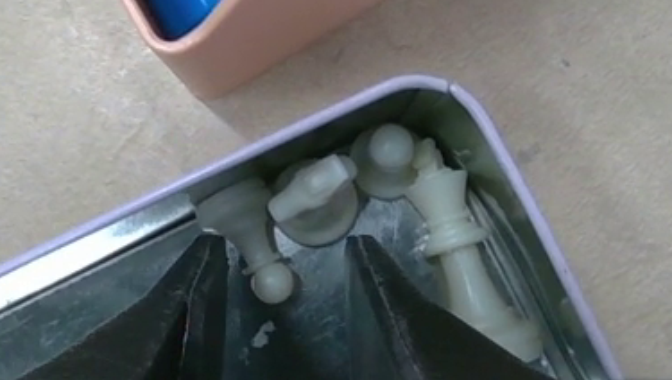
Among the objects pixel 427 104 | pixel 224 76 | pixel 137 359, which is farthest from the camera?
pixel 224 76

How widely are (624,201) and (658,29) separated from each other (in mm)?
39

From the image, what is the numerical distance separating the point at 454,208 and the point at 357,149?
0.02m

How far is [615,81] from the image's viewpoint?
17.2 cm

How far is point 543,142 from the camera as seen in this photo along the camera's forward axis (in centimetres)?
17.0

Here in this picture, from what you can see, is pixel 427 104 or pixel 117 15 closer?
pixel 427 104

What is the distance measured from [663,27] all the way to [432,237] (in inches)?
2.84

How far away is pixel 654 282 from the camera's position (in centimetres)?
16.9

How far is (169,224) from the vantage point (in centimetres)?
16.2

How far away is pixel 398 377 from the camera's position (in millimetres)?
83

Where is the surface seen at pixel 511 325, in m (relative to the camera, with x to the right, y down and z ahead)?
(0.032, 0.025, 0.147)

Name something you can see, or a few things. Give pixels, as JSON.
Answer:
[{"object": "open metal tin", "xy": [38, 257]}]

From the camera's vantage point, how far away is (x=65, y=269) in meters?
0.16

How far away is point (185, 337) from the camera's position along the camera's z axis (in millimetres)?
96

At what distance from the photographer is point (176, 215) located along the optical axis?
15.8 cm

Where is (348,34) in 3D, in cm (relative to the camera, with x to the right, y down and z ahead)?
(0.2, -3.4, 17.2)
